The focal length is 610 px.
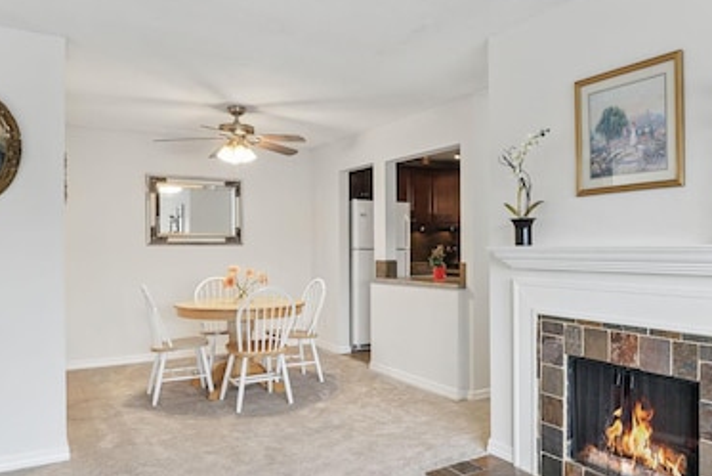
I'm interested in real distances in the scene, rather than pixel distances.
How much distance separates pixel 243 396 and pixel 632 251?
3315 mm

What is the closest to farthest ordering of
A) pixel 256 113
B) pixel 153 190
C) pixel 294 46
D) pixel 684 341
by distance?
pixel 684 341 < pixel 294 46 < pixel 256 113 < pixel 153 190

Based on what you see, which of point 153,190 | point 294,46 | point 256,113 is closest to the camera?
point 294,46

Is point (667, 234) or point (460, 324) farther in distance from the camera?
point (460, 324)

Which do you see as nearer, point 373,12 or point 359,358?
point 373,12

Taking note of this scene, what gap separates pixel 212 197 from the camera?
277 inches

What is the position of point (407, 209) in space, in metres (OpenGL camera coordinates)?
(0.56, 0.30, -6.47)

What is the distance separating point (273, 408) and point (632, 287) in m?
2.92

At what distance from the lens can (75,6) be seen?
10.7ft

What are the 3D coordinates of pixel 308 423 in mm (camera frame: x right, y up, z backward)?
(-301, -1241, -4184)

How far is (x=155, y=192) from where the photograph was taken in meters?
6.76

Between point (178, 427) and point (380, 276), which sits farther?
point (380, 276)

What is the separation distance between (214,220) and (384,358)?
2.58 m

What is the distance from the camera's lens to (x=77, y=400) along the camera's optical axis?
5032mm

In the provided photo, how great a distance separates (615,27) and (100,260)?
17.8 feet

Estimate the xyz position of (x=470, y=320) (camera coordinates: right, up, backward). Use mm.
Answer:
(909, -645, -4737)

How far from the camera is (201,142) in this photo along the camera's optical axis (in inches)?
269

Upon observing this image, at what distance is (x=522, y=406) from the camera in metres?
3.18

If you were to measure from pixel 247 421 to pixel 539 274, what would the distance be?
7.61 ft

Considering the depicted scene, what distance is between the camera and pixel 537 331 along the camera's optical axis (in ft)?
10.1

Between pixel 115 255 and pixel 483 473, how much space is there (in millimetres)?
4707

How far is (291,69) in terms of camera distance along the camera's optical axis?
14.0ft

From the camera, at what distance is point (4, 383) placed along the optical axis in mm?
3581
